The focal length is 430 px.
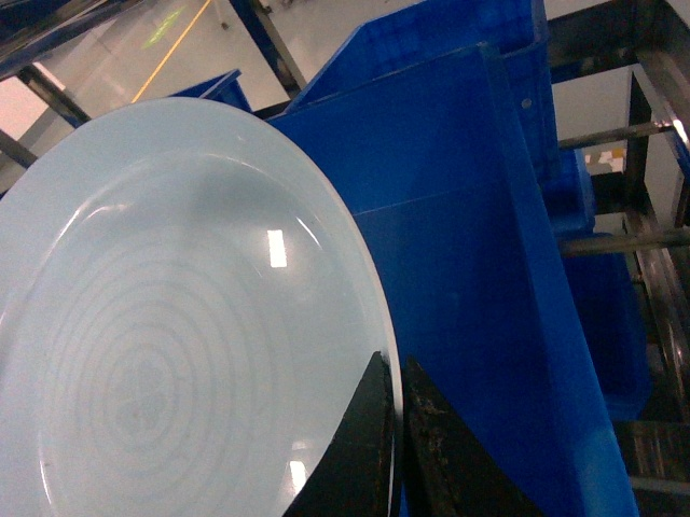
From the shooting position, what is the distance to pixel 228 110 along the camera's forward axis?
0.115m

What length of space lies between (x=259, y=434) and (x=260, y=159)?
76 mm

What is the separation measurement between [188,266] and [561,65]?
84.7 cm

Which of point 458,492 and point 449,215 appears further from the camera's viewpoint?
point 449,215

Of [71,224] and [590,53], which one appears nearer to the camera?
[71,224]

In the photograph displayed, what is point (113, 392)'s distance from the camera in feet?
0.469

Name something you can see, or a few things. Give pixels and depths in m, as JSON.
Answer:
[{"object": "blue tray", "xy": [464, 280], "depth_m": 0.437}]

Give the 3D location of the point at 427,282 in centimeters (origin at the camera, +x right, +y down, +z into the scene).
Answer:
(8.0, 1.5, 45.6)

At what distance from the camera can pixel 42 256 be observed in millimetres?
155

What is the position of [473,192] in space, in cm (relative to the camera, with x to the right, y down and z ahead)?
(14.4, -9.1, 51.0)

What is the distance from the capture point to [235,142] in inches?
4.84

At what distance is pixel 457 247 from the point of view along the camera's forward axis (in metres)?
0.469

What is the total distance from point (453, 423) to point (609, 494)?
0.317 feet

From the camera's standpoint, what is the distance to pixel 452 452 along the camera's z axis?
0.069 meters

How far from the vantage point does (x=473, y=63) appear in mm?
418

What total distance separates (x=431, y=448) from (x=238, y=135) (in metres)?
0.094

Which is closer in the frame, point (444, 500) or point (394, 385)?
point (444, 500)

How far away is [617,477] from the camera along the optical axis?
13.5 cm
